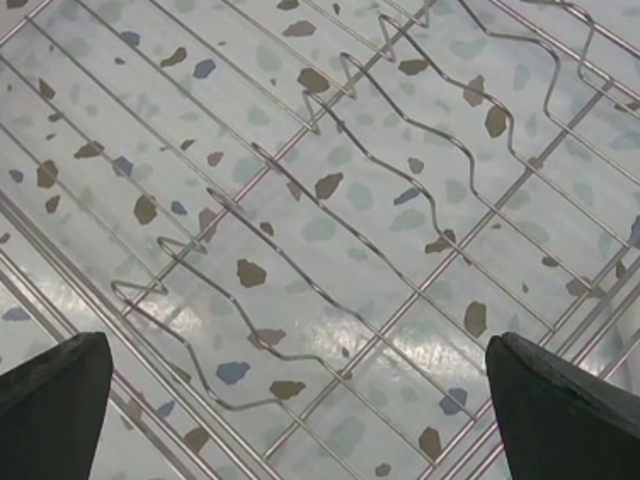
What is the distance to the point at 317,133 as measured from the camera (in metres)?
0.41

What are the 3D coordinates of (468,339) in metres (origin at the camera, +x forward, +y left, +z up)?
(0.361, -0.080, -0.054)

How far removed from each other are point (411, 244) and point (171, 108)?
173 mm

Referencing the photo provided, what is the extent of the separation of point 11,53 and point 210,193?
0.18 meters

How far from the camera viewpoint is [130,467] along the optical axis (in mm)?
357

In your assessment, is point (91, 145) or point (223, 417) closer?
point (223, 417)

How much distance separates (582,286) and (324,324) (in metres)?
0.14

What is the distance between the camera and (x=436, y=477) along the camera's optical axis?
1.121 ft

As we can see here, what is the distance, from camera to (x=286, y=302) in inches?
14.85

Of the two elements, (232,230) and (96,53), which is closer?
(232,230)

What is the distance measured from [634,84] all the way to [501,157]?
9.0 centimetres

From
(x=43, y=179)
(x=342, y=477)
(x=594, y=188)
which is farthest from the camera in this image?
(x=43, y=179)

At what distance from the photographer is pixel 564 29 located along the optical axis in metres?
0.41

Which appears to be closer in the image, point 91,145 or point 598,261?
point 598,261

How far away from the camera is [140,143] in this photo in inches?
16.40

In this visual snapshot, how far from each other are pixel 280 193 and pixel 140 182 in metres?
0.09

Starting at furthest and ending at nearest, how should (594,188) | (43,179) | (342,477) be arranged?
(43,179) > (594,188) > (342,477)

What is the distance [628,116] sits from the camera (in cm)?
39.1

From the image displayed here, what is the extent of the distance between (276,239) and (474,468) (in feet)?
0.54

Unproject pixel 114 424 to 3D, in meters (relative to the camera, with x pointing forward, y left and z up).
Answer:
(0.365, 0.114, -0.103)

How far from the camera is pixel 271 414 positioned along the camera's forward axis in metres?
0.36

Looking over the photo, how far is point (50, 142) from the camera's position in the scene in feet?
1.39

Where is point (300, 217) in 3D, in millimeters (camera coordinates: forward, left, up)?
(392, 12, 13)
